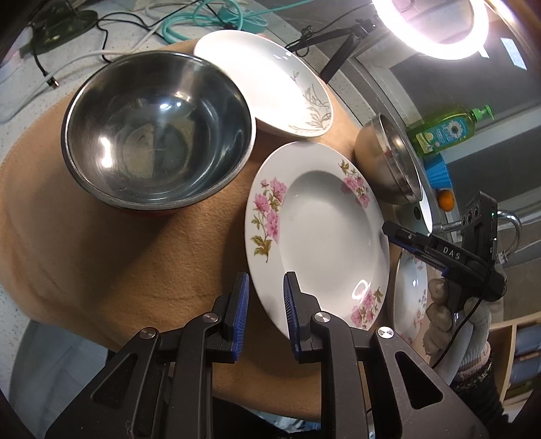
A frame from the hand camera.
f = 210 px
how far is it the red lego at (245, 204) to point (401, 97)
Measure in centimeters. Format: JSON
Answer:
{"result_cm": null}
Locate a blue cup and estimate the distance from the camera (centimeters). Format: JSON
Answer:
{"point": [437, 175], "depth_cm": 42.8}
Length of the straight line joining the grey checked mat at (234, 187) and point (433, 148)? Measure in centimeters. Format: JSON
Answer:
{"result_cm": null}
